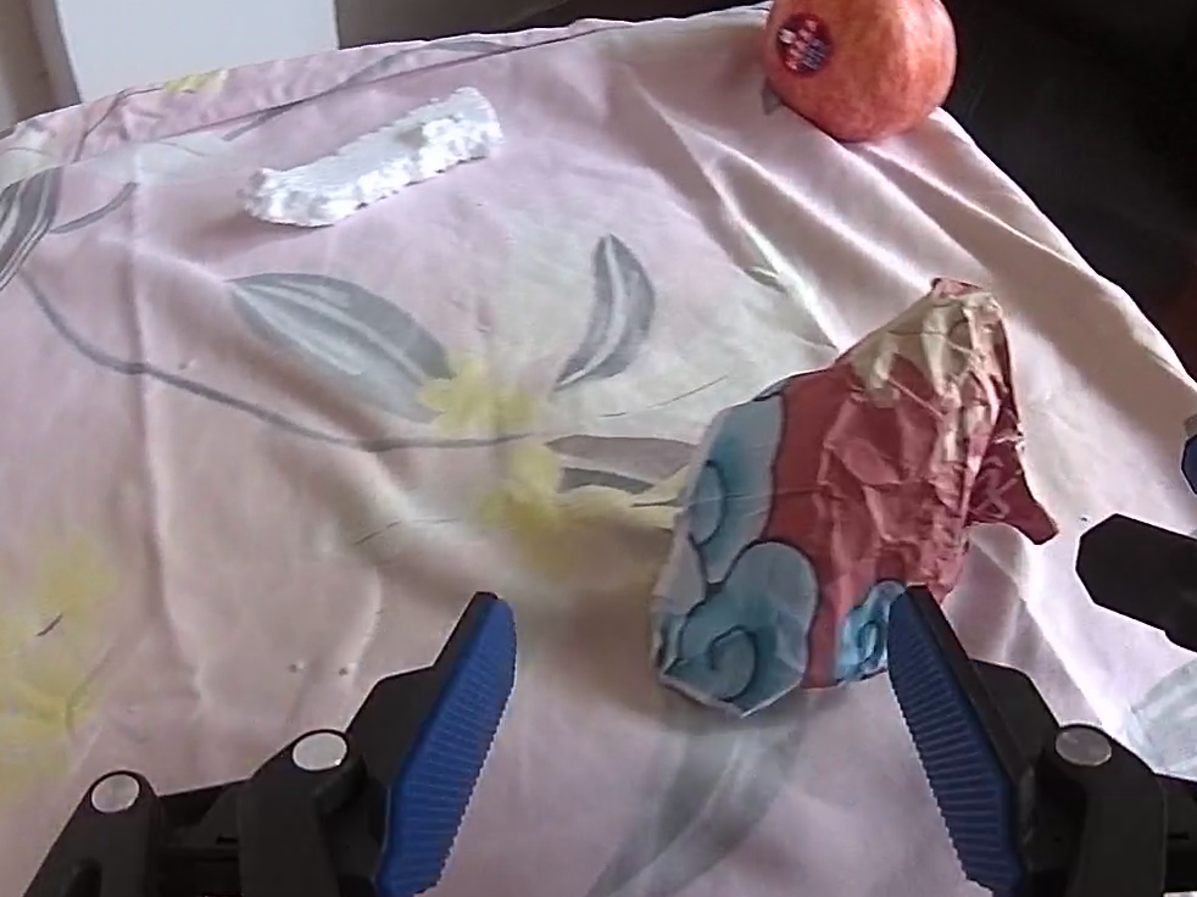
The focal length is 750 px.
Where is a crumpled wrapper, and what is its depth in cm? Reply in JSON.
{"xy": [853, 513], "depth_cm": 14.7}
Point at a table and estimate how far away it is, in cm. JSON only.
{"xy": [165, 440], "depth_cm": 16.5}
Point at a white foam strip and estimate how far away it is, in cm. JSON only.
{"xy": [378, 160], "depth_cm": 22.8}
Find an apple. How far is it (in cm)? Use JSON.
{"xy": [859, 46], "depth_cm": 25.7}
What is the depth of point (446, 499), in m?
0.173
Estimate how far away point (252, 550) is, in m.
0.154
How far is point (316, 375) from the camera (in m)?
0.184
